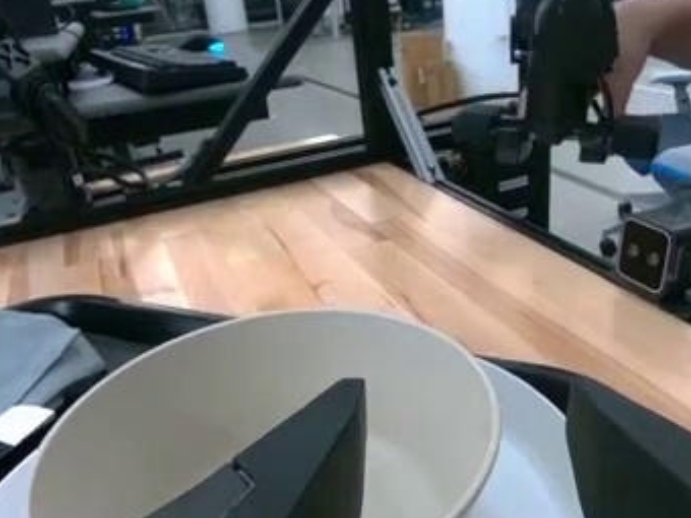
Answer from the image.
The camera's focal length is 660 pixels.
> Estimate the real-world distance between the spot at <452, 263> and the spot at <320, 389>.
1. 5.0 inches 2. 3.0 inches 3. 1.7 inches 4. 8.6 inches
4. 8.6 inches
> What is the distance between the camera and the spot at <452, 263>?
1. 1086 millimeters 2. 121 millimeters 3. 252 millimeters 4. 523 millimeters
4. 523 millimeters
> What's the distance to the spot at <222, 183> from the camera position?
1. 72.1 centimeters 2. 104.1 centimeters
1. 72.1 centimeters
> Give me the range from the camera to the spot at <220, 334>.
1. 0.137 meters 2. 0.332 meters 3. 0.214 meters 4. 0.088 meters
2. 0.332 meters
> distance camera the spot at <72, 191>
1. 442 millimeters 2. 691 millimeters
2. 691 millimeters
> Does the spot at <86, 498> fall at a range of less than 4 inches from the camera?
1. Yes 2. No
2. No
